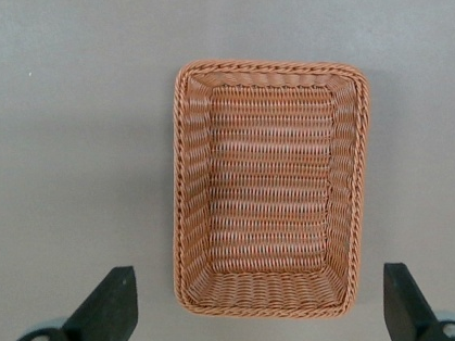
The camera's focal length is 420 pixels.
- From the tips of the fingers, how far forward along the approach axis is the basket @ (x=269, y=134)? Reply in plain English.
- Looks like 42.3 cm.
